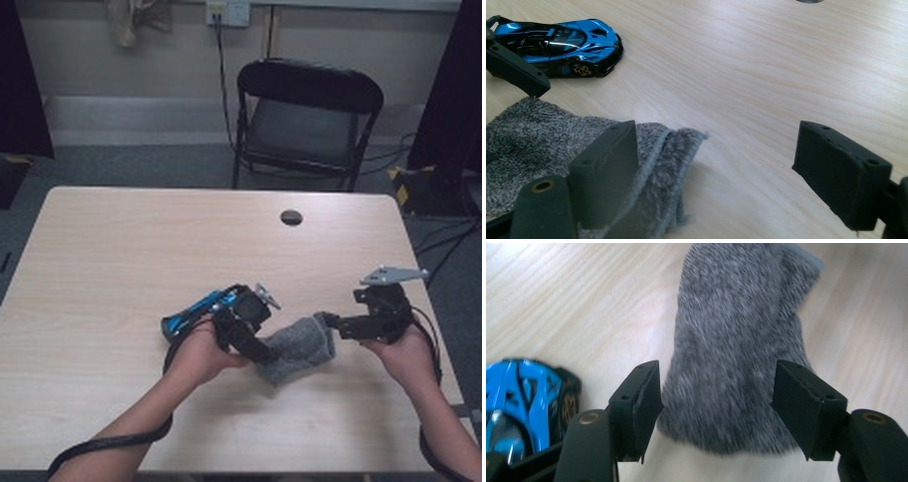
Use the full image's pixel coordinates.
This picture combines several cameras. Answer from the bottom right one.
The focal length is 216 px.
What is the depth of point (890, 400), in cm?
16.5
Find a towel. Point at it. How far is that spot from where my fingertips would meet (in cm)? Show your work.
Where the fingertips would meet: at (716, 375), depth: about 11.2 cm
Towel: at (735, 343), depth: about 14.6 cm
Forward = object depth - fingertip depth = 14.6 - 11.2 = 3.4 cm
Right of the fingertips: about 1.6 cm
Down from the fingertips: about -2.0 cm
Straight-line distance = sqrt(forward^2 + right^2 + down^2) = sqrt(3.4^2 + 1.6^2 + (-2.0)^2) = 4.3 cm
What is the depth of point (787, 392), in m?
0.088
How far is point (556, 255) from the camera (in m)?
0.164
